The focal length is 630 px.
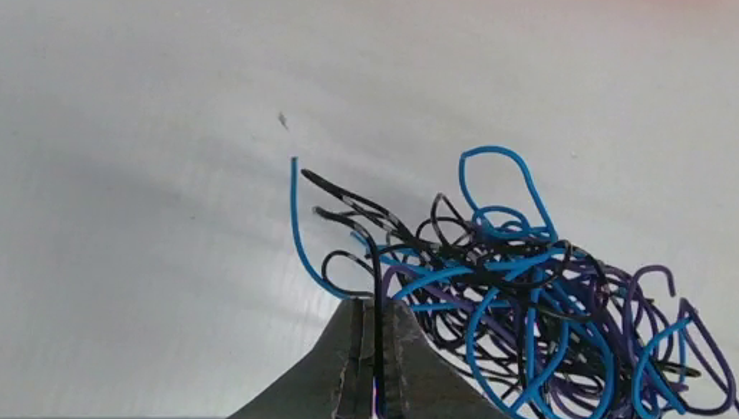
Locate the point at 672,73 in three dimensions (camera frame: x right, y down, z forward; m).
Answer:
(0.146, -0.065, 0.297)

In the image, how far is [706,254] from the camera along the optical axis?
30.7 centimetres

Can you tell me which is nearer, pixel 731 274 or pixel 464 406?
pixel 464 406

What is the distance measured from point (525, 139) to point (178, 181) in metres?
0.148

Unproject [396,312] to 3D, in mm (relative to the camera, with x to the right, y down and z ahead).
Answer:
(6, 22, 131)

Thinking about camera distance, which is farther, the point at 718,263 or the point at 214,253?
the point at 718,263

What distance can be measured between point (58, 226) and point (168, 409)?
81 millimetres

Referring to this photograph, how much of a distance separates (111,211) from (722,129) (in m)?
0.285

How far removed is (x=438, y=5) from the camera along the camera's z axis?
0.867ft

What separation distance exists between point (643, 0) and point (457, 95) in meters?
0.106

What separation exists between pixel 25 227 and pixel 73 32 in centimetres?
7.3

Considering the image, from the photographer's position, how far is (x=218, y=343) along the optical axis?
0.807 ft

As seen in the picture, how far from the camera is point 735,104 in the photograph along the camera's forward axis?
0.308 m

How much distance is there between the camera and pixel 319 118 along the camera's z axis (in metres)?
0.253

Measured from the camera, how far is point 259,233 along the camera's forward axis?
0.248m

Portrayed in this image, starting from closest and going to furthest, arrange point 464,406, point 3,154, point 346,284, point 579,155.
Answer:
point 464,406 < point 3,154 < point 346,284 < point 579,155

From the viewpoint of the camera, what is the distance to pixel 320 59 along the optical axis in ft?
0.828

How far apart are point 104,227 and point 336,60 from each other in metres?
0.110

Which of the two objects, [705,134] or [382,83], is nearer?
[382,83]

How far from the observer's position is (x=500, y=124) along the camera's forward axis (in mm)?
274

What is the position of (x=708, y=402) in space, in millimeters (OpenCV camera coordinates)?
(175, 100, 311)

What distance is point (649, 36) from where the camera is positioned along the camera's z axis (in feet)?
0.960

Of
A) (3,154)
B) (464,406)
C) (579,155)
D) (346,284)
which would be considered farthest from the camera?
(579,155)
